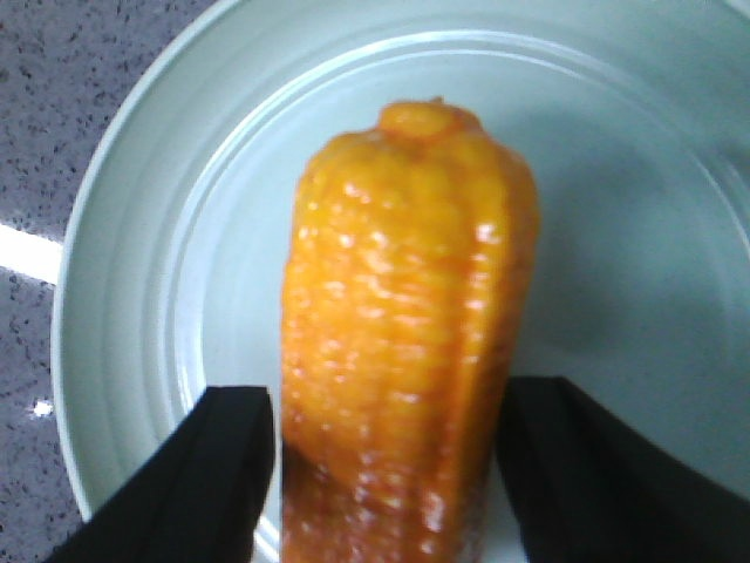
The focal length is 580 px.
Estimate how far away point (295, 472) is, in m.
0.108
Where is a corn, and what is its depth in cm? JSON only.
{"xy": [407, 278], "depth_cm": 9.9}
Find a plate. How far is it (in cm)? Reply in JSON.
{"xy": [621, 96], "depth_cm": 13.6}
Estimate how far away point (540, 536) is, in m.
0.081
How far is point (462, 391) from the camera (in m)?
0.100
